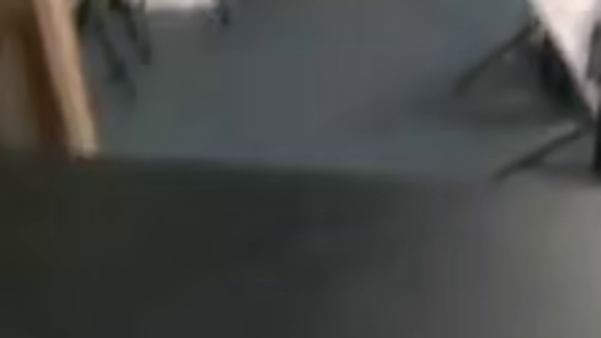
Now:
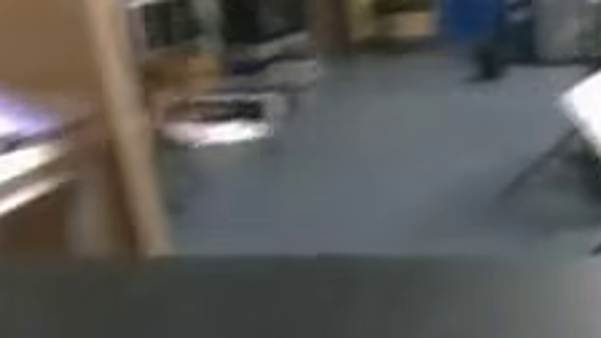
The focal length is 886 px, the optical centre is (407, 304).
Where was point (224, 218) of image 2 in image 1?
[168, 91]
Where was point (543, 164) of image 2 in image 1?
[500, 57]
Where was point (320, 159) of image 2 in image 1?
[273, 34]
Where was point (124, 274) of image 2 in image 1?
[12, 169]
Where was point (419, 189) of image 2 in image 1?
[372, 73]
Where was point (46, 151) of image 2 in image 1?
out of view
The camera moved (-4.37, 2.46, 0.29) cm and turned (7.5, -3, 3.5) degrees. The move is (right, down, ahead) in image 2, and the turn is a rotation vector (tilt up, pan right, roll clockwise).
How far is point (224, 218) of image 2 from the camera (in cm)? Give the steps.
Match in image 1: (168, 91)
Lens distortion: small
Corrected for the turn = (168, 91) rotated by (-7.5, 3, -3.5) degrees = (213, 225)
Shift in x = 213 - 224 = -11 px
Pixels from centre = 213 - 407 = -194 px
Depth = (focal length * move right - pixels from centre * move ahead) / shift = (886 * (-4.37) - (-194) * 0.29) / (-11) = (-3871.82 - (-56.26)) / (-11) = -3815.56 / (-11) = 346.9 cm
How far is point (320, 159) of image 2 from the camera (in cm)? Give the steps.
Match in image 1: (273, 34)
Lens distortion: small
Corrected for the turn = (273, 34) rotated by (-7.5, 3, -3.5) degrees = (311, 165)
Shift in x = 311 - 320 = -9 px, too small to triangulate
Depth ~ 415.3 cm
